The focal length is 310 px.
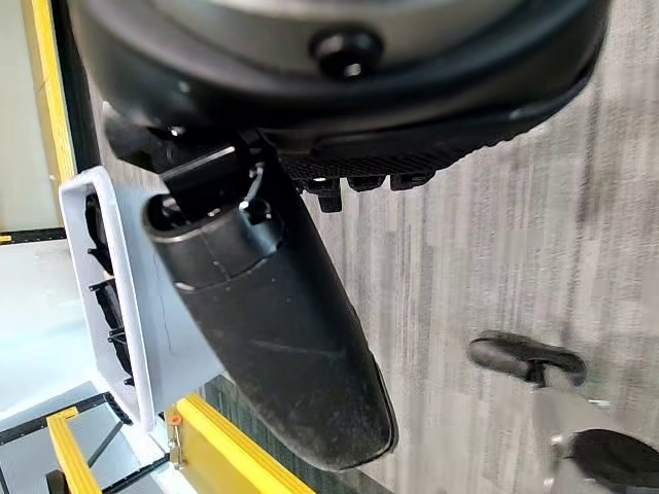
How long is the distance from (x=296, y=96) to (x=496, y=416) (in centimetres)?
74.4

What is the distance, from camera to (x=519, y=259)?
0.546 meters

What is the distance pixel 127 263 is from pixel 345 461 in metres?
0.598

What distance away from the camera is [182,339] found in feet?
2.213

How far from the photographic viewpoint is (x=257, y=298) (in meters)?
0.065

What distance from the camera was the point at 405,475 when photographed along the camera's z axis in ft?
2.627

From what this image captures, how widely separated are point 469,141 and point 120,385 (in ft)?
3.175

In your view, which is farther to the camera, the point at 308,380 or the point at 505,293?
the point at 505,293

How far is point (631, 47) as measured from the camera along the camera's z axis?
414 mm

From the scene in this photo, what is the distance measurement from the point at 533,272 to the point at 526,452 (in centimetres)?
35.3

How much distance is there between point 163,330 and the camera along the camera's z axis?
633 millimetres

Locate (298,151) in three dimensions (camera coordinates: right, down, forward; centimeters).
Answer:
(-0.6, -2.2, 6.4)

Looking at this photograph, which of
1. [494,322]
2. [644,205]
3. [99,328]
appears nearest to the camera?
[644,205]

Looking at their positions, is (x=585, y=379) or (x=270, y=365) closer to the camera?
(x=270, y=365)

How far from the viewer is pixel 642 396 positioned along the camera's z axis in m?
0.474

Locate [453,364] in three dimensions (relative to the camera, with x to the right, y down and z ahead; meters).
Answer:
(0.268, 0.225, 0.658)

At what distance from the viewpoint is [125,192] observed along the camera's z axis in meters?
0.551

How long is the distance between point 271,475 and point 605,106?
109.7 centimetres

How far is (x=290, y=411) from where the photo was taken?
0.259 feet

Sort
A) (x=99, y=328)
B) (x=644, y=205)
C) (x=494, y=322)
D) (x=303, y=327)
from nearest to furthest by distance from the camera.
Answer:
(x=303, y=327) < (x=644, y=205) < (x=494, y=322) < (x=99, y=328)

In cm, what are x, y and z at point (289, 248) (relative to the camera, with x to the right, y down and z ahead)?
(-0.8, -0.2, 6.4)

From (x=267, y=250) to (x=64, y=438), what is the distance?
4.453 ft

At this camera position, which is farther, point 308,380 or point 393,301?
point 393,301
